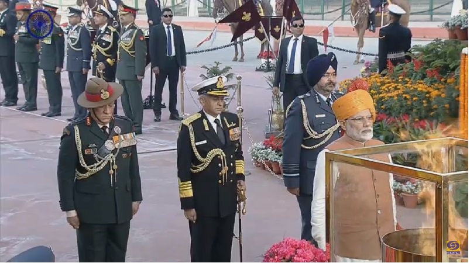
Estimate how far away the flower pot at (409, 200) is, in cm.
290.8
